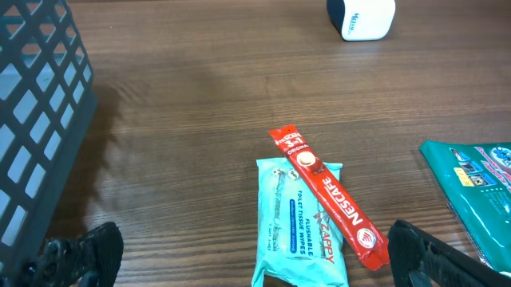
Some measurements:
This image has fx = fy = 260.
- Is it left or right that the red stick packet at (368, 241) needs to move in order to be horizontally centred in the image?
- left
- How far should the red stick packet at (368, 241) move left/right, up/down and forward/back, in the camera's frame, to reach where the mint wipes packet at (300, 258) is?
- left by 0.05 m, down by 0.01 m and back by 0.01 m
